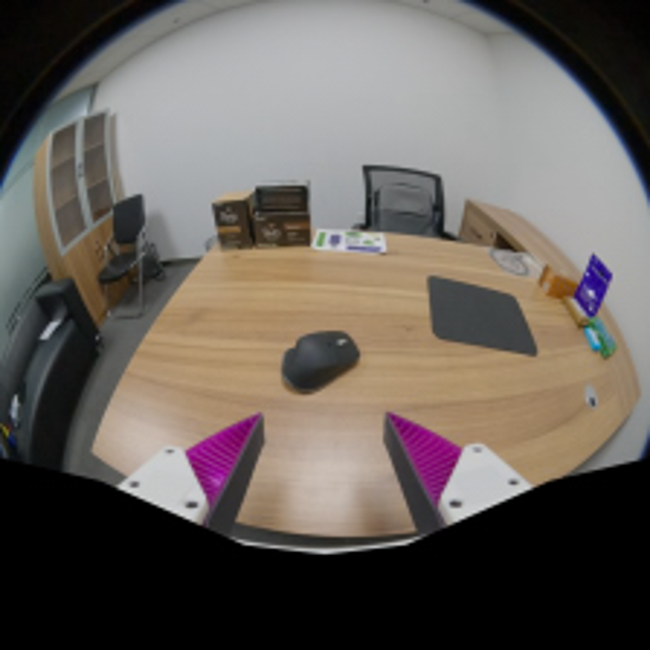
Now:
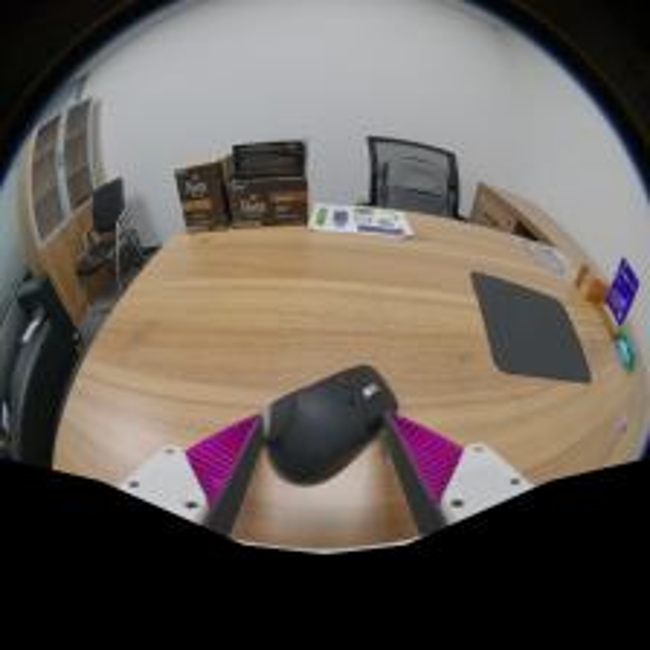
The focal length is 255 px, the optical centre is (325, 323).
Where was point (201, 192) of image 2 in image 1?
[233, 221]
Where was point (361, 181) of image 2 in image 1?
[359, 203]
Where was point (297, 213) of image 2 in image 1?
[303, 237]
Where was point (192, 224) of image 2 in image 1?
[226, 244]
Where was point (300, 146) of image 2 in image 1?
[304, 189]
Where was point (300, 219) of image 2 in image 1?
[305, 241]
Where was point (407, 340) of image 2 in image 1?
[370, 318]
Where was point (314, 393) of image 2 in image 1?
[309, 334]
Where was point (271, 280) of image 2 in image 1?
[285, 283]
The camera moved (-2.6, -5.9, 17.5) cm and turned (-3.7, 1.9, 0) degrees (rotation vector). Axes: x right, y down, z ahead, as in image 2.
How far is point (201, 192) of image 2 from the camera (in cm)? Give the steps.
Same point in image 1: (233, 221)
Lens distortion: too large to triangulate
Estimated depth ≈ 38.5 cm
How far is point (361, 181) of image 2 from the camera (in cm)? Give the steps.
Same point in image 1: (359, 203)
Lens distortion: too large to triangulate
Estimated depth ≈ 145.2 cm
